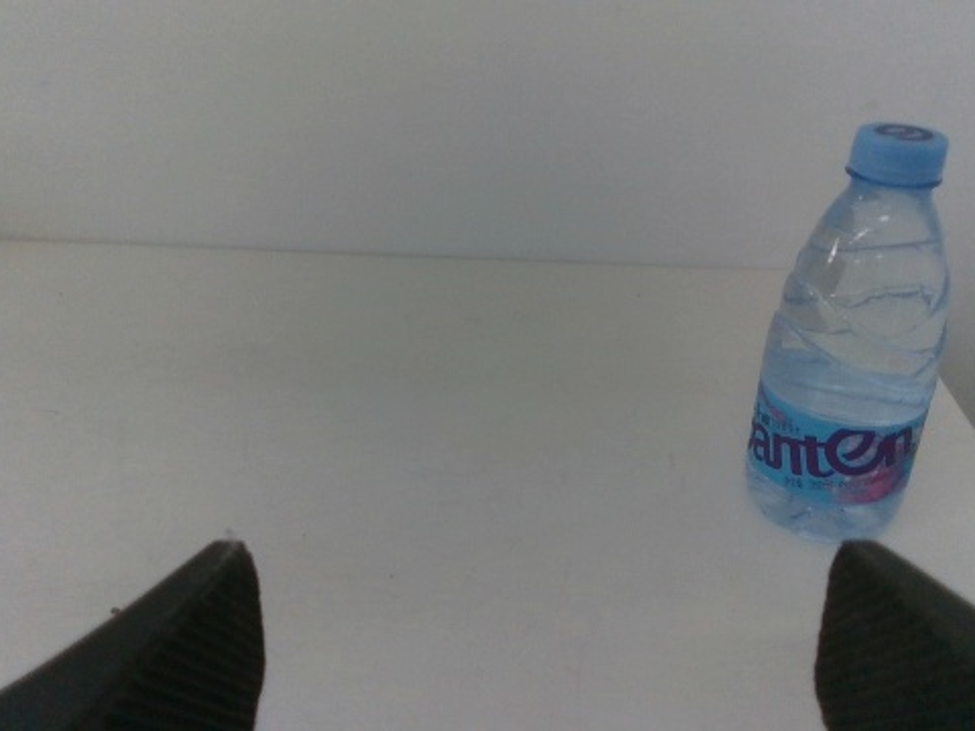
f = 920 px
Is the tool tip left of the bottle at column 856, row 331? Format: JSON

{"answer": true}

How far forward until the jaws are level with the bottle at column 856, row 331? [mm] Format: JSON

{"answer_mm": 231}

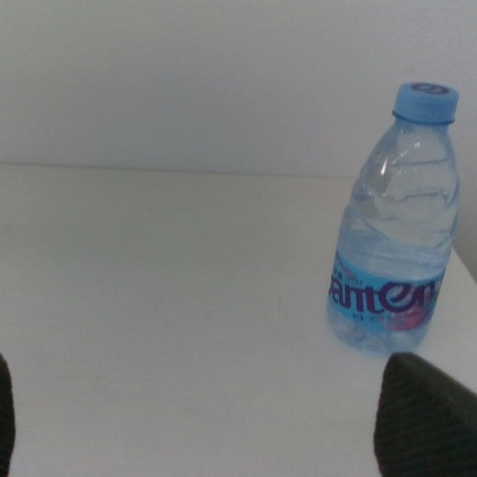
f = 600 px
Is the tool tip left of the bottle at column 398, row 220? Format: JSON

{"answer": true}

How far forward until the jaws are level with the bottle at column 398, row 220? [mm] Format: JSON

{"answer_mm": 231}

